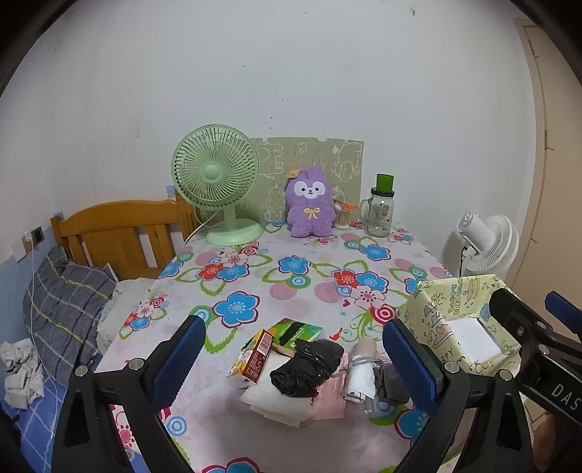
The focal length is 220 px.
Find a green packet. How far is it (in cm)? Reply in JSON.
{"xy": [286, 330], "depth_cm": 29.8}
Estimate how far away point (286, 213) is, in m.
0.760
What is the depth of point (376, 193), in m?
0.599
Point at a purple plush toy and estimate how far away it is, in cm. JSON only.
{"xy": [308, 194], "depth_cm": 62.7}
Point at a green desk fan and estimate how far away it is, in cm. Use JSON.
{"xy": [215, 163], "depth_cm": 45.5}
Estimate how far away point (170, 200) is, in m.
0.683
